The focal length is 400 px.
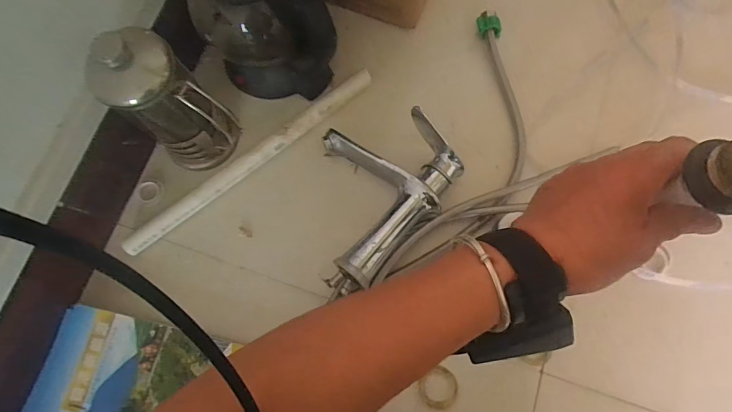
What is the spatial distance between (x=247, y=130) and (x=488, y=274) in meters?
0.444

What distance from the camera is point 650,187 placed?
0.229 meters

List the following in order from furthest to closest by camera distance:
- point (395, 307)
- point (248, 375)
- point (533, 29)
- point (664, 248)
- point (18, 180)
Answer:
point (533, 29)
point (664, 248)
point (18, 180)
point (395, 307)
point (248, 375)

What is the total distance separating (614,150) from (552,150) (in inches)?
3.16

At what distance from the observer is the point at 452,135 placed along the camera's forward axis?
1.877ft

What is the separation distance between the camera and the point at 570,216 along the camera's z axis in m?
0.233

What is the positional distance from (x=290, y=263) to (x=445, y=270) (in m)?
0.340

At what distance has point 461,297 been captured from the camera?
22.1cm

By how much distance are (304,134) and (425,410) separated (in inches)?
15.10

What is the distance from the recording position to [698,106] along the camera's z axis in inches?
22.09

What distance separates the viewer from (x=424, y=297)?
223mm

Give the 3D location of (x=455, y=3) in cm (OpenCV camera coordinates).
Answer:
(14.3, -32.1, 63.2)

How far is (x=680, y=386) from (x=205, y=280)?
0.600m

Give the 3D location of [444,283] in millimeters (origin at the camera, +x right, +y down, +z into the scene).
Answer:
(44, 44, 224)

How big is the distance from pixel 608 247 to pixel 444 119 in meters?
0.380

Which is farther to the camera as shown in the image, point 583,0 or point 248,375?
point 583,0

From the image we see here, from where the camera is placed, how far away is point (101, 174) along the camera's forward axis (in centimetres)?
53.4

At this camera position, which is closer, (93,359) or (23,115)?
(23,115)

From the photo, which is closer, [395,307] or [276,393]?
[276,393]

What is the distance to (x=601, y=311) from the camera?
19.81 inches

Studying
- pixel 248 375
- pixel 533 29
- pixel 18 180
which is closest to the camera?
pixel 248 375

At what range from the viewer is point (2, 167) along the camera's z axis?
0.377 metres

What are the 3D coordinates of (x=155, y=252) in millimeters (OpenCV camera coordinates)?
(-282, 62, 534)
